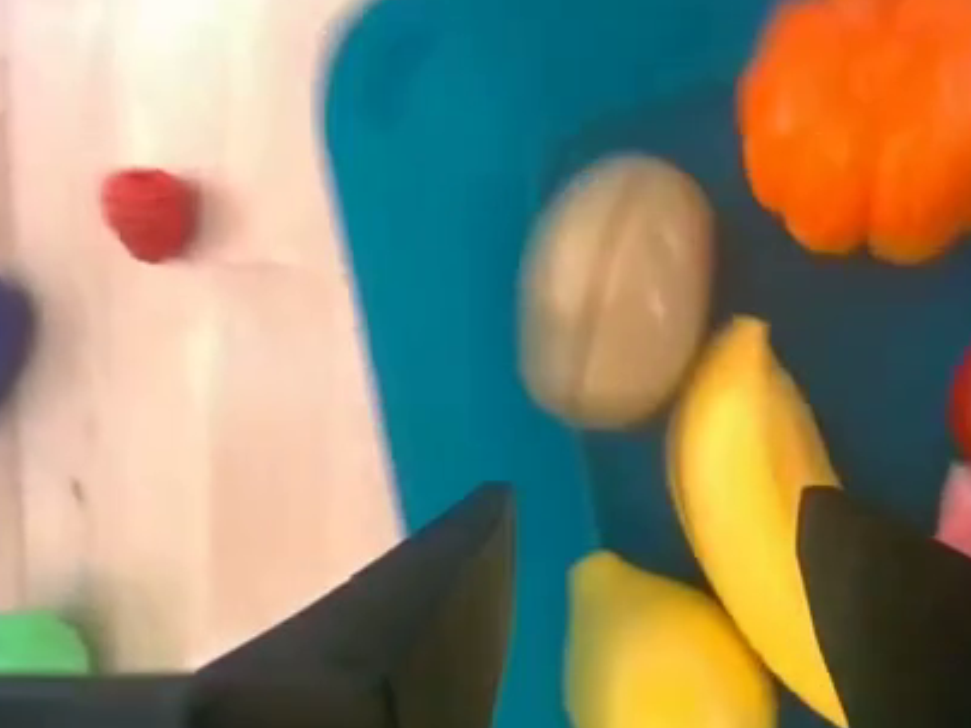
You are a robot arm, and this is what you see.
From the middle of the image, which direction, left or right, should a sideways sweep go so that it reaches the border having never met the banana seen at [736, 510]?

Left

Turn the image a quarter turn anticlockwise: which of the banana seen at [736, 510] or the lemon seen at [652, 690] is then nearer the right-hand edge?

The lemon

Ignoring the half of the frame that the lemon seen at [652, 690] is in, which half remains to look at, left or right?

Left

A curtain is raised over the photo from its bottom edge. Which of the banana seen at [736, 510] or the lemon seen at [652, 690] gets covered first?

The lemon

